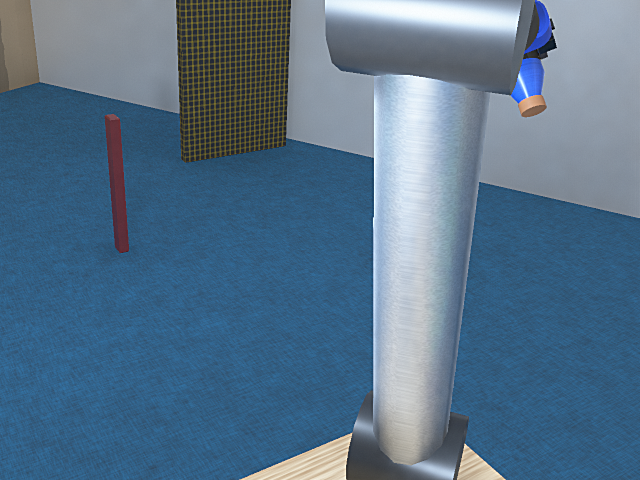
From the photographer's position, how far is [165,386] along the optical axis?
1.881m

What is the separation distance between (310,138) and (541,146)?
108.0 centimetres

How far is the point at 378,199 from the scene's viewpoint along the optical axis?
42.8 cm

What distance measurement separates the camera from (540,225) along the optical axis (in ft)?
9.412

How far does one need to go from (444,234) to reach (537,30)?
0.448 meters

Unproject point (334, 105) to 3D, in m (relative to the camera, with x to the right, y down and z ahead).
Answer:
(0.067, -0.619, 3.420)

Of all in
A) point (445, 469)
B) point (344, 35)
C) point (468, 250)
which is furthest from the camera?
point (445, 469)

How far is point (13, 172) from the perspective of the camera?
3.048 meters

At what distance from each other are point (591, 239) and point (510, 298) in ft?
2.020

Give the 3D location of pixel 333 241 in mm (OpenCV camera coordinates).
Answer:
(48, 5, 2652)

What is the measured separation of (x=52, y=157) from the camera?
3.218 m

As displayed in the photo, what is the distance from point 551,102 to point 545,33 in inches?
90.73

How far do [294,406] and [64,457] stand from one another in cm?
54.3

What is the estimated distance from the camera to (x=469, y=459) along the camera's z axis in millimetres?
787

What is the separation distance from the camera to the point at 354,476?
613 millimetres

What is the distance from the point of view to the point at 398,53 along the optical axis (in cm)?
34.0

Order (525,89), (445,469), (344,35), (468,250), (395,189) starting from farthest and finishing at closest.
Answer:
(525,89), (445,469), (468,250), (395,189), (344,35)

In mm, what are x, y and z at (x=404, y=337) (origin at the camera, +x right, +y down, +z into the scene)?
(55, 64, 486)

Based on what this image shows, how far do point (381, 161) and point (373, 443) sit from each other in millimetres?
285

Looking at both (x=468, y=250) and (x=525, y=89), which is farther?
(x=525, y=89)

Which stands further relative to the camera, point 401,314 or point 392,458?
point 392,458

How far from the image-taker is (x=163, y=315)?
2.169 metres

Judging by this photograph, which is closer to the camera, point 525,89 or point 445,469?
point 445,469
